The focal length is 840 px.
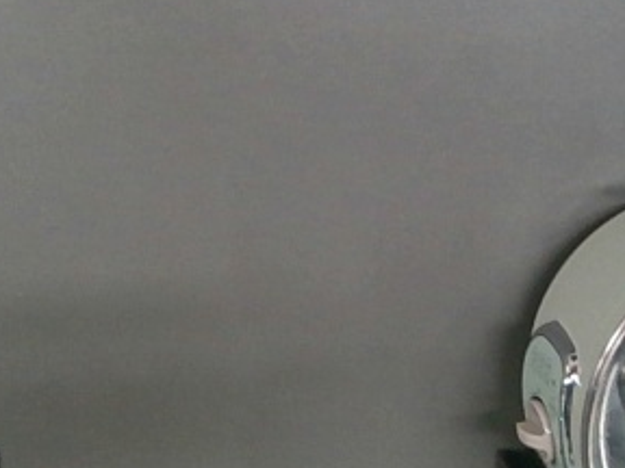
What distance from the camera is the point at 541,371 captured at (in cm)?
56.1

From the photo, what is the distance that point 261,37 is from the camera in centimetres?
56.5

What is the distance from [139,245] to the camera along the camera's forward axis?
0.59 metres

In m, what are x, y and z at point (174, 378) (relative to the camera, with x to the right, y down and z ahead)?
(-0.101, 0.104, 0.615)

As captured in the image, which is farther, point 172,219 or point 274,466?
point 274,466

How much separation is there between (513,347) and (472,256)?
0.244ft

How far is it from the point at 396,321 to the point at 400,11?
0.22 meters

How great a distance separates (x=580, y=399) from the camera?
49.2 cm

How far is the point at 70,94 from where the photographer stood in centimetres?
57.2

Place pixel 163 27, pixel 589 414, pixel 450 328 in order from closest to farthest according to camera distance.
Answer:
pixel 589 414 < pixel 163 27 < pixel 450 328

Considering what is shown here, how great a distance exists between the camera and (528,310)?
1.993 ft

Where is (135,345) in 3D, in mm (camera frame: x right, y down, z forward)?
(-128, 80, 610)

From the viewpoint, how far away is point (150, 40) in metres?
0.56

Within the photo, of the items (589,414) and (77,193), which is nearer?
(589,414)

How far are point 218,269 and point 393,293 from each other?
0.13 m

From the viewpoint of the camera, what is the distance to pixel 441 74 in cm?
57.1

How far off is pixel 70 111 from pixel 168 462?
26.7 centimetres

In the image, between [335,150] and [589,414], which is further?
[335,150]

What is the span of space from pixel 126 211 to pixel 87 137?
5.8 centimetres

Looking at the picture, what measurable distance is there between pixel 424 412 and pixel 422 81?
0.787 ft

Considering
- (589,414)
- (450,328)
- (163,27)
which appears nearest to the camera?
(589,414)

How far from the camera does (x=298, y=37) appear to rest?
565mm

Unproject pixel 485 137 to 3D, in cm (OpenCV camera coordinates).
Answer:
(11.9, -6.7, 58.0)
